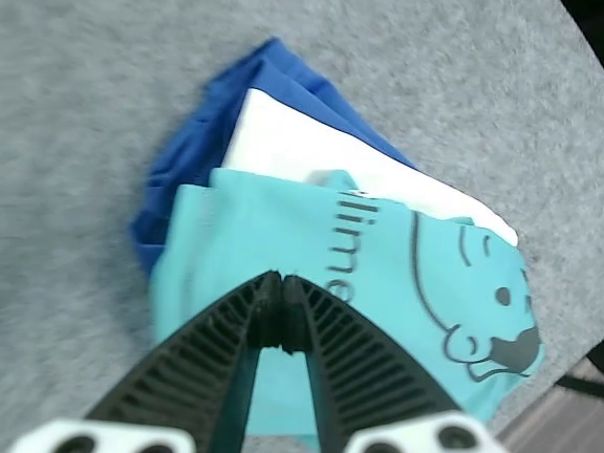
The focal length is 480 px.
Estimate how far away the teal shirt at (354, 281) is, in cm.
23.2
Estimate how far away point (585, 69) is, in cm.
32.4
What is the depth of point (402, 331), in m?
0.220
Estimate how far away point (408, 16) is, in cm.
30.7
